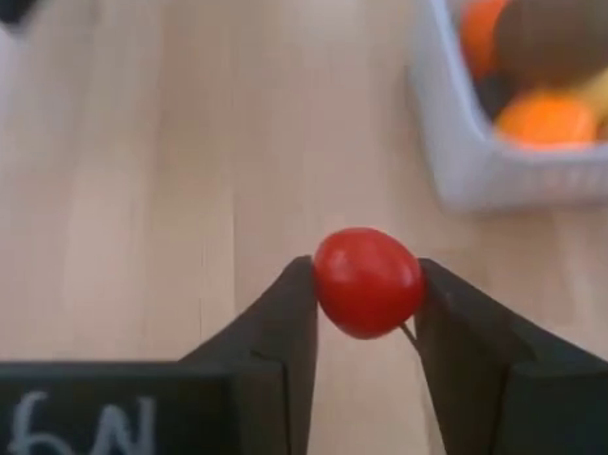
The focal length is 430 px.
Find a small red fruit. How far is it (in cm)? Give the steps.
Pixel: (366, 281)
Edges: (368, 339), (371, 228)
Size in pixels = √((371 − 368)² + (339 − 228)²) = 111 px
Physical size ≈ 2.6 cm
Depth = focal length × physical size ÷ size in pixels = 430 × 2.6 ÷ 111 = 10.1 cm
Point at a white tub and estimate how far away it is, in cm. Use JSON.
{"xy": [534, 168], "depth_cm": 18.6}
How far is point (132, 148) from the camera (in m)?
0.26
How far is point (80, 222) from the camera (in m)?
0.25
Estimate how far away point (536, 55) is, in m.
0.21
